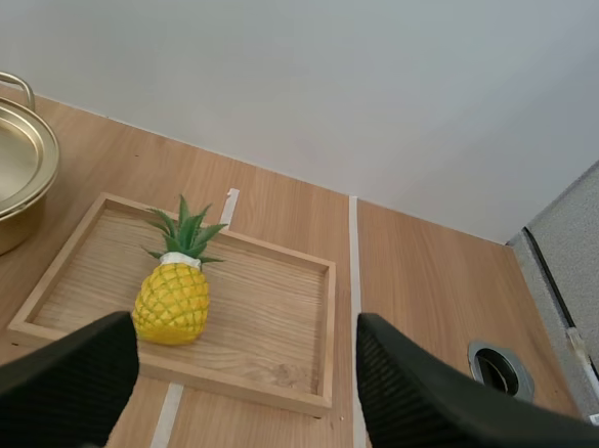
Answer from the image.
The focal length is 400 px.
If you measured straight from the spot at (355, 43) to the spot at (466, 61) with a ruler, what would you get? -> about 12.3 cm
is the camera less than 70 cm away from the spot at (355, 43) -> yes
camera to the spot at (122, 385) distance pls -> about 10.5 cm
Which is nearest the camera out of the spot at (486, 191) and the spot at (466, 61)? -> the spot at (466, 61)
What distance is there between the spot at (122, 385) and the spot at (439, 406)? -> about 8.1 cm
